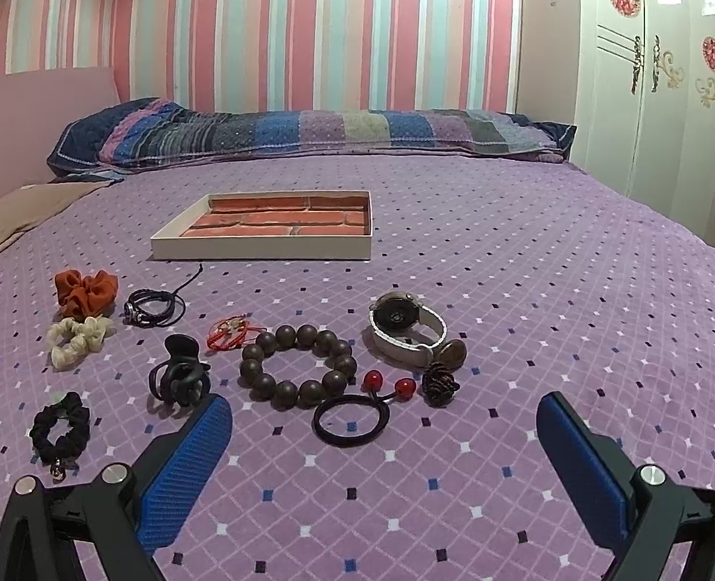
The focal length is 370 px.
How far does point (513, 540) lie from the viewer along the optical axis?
177 mm

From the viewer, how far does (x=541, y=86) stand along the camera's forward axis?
4.876 feet

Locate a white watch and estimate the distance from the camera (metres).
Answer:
(408,329), 0.362 metres

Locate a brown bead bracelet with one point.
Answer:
(297, 368)

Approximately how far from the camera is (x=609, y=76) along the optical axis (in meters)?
1.158

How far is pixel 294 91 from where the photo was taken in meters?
1.726

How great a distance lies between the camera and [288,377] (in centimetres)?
30.0

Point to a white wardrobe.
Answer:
(669, 62)

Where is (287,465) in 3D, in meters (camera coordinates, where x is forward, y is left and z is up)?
(0.226, 0.048, -0.117)

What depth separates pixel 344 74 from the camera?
5.569 feet

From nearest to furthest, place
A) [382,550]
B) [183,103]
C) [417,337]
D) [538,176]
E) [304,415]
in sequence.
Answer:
1. [382,550]
2. [304,415]
3. [417,337]
4. [538,176]
5. [183,103]

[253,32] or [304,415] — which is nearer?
[304,415]

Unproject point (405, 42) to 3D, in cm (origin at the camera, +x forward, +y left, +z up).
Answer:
(161.8, -23.3, 130.1)

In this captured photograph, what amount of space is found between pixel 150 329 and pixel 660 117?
211.6cm

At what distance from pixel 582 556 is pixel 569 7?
6.191ft

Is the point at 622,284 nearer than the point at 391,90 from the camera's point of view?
Yes

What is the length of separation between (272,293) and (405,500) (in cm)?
28.0

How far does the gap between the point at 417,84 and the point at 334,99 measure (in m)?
0.450

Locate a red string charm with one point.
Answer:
(232, 332)

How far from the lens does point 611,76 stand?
45.51 inches

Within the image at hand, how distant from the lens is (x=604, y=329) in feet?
1.135
